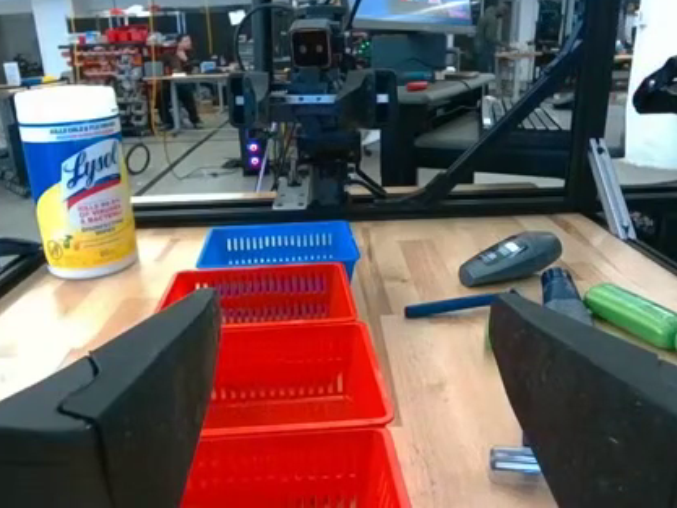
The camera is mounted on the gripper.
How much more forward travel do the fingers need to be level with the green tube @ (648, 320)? It's 9.2 inches.
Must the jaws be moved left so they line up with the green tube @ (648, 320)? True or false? false
